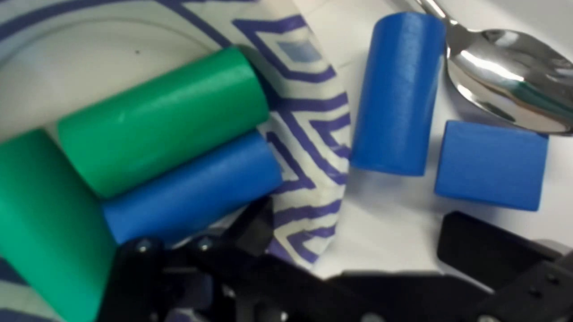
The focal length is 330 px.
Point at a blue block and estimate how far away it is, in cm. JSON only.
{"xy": [491, 165], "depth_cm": 12.5}
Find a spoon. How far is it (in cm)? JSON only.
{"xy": [505, 75], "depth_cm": 14.3}
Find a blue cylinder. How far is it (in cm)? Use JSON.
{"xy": [398, 93], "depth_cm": 12.7}
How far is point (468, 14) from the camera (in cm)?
15.0
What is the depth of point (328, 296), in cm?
7.7
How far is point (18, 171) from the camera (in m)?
0.114
